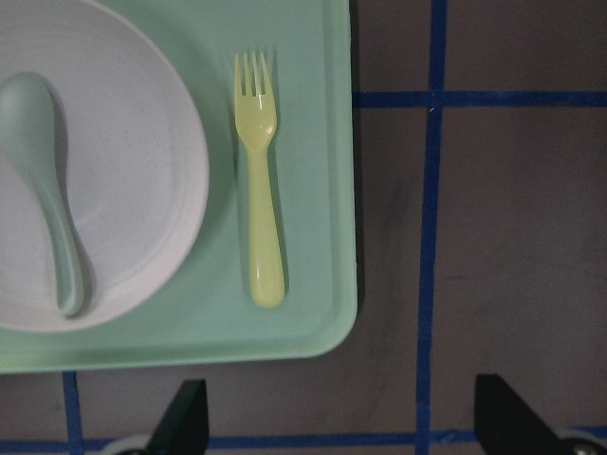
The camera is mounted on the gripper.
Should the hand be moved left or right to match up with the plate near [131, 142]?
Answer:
Left for the plate near [131, 142].
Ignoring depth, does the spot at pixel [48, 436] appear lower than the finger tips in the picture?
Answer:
Yes.
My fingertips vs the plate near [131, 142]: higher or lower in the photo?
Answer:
In the photo, the fingertips appear lower than the plate near [131, 142].
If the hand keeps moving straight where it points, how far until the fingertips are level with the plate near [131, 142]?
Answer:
The plate near [131, 142] is 0.117 m ahead.
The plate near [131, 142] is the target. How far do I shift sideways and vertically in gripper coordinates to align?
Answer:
Shift 0.119 m to the left and 0.099 m up.
